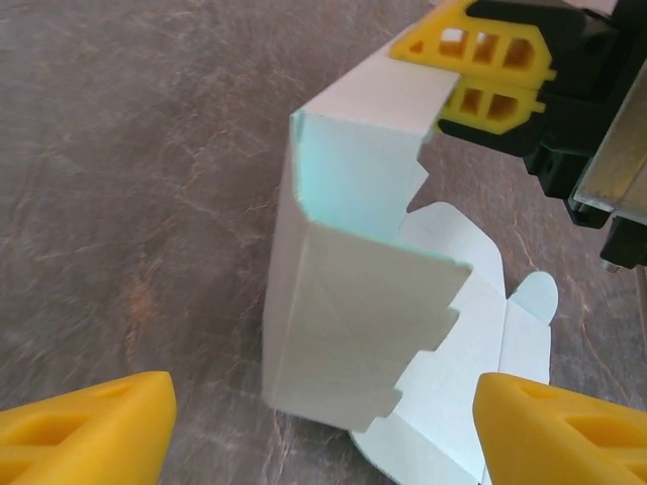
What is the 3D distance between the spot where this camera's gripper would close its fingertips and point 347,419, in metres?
0.068

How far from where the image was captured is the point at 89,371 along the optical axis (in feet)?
0.508

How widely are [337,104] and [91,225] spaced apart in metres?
0.131

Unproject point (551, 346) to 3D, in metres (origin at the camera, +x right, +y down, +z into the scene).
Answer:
(0.176, 0.078, 0.299)

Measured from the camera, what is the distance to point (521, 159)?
0.431 metres

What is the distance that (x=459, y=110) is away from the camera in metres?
0.160

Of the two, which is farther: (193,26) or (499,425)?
(193,26)

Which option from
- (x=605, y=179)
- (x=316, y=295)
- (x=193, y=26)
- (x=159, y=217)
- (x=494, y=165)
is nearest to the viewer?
(x=316, y=295)

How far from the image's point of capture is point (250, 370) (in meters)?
0.185

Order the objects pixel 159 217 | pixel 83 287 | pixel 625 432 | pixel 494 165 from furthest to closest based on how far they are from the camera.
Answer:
1. pixel 494 165
2. pixel 159 217
3. pixel 83 287
4. pixel 625 432

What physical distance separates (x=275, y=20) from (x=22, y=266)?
279mm

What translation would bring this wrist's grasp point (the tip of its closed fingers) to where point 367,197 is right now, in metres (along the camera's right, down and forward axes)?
(0.013, -0.048, 0.026)

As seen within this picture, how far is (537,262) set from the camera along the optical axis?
347mm

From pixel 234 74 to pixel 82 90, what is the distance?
3.98 inches

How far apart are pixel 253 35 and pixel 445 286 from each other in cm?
29.2

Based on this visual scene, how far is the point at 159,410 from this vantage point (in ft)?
0.282

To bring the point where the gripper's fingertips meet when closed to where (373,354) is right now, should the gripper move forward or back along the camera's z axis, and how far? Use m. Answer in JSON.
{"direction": "forward", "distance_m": 0.023}

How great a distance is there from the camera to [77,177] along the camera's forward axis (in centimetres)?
19.0

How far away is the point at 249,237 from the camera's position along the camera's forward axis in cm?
21.9

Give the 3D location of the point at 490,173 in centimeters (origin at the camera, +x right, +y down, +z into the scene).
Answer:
(16.7, -6.8, 38.4)

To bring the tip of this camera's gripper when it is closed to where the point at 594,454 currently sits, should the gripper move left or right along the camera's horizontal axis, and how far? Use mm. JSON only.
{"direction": "right", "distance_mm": 39}

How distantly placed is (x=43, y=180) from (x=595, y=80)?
0.752 ft

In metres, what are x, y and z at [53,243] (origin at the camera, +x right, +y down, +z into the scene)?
(-0.115, 0.000, 0.171)

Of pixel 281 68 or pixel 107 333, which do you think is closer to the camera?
pixel 107 333

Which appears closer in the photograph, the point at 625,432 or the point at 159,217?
the point at 625,432

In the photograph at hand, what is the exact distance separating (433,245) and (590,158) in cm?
14.0

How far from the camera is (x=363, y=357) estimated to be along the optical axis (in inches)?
4.68
